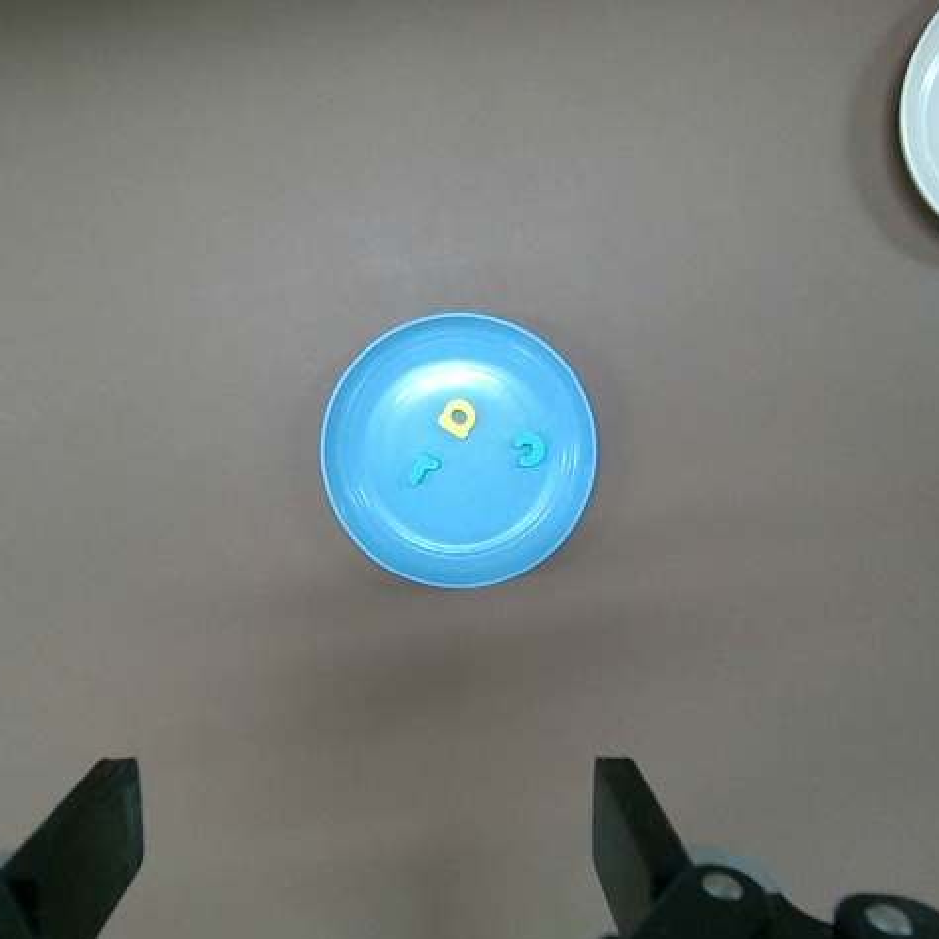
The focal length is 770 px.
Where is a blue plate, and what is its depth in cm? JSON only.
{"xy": [458, 440], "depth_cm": 56.6}
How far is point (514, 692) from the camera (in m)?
0.594
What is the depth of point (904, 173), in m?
0.541
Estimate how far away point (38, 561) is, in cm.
59.5
